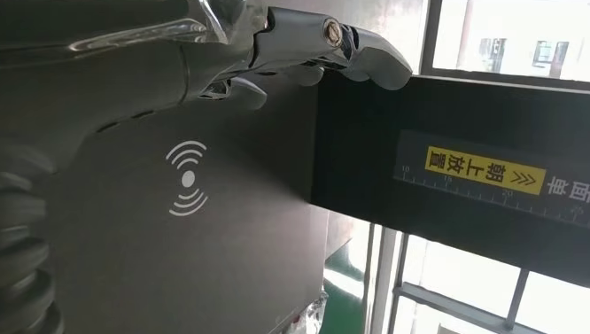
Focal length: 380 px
Q1. How far off is point (345, 194) from whoever took this picture (cm)? Leave out the unit.
A1. 36.2

Q2. what is distance of the yellow label at (485, 167) to the camera
Report lengths in cm. Leave out the unit.
A2. 27.9

Q3. What's the camera's distance to point (547, 140) (cm)? Leave out the unit.
A3. 25.1

Q4. From this vantage point, how far off is point (483, 232) (cm)? Leave out the unit.
A4. 28.9

